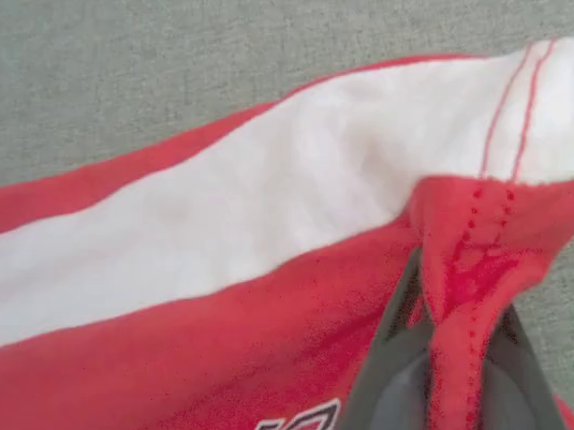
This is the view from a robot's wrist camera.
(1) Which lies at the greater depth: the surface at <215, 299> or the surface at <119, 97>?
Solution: The surface at <119, 97>.
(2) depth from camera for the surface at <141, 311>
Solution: About 5.9 in.
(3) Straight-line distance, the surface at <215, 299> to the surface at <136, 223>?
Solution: About 1.4 in.
